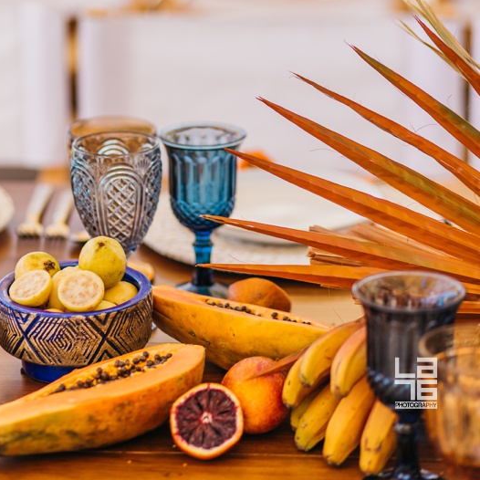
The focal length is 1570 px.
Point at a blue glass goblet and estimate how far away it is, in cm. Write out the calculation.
Position in the image: (202, 186)
Opposite edges: (200, 122), (203, 294)
Size in pixels = √((203 - 200)² + (294 - 122)²) = 172 px
Actual size ≈ 16.8 cm
Depth = focal length × actual size / size in pixels = 1570 × 16.8 / 172 = 153.3 cm
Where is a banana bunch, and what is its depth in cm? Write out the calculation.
Position in the image: (339, 401)
Opposite edges: (320, 337), (366, 474)
Size in pixels = √((366 - 320)² + (474 - 337)²) = 145 px
Actual size ≈ 11.4 cm
Depth = focal length × actual size / size in pixels = 1570 × 11.4 / 145 = 123.4 cm
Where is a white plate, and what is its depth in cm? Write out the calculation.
Position in the image: (290, 204)
Opposite edges: (234, 210), (380, 193)
Size in pixels = √((380 - 234)² + (210 - 193)²) = 147 px
Actual size ≈ 17.1 cm
Depth = focal length × actual size / size in pixels = 1570 × 17.1 / 147 = 182.6 cm
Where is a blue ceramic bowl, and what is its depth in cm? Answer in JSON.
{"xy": [72, 330], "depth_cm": 131.9}
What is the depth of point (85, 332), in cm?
132.0
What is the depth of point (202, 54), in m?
2.261
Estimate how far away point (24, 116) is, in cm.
231.4
